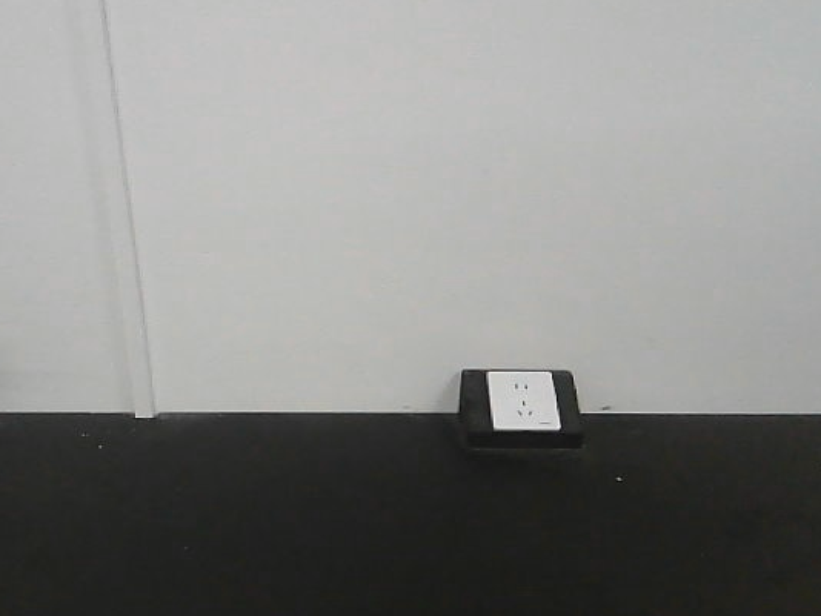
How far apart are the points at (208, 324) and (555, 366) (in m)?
0.466
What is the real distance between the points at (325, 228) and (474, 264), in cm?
19.4
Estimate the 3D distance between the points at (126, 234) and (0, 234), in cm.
16.8
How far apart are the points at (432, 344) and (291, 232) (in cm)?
23.9
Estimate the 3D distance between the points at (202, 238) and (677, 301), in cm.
62.0
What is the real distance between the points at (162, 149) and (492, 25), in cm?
40.8
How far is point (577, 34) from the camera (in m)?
0.854
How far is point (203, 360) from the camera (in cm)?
102.3
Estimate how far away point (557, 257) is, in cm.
95.6
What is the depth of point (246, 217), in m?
0.937
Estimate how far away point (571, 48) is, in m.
0.861
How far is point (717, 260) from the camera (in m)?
0.962
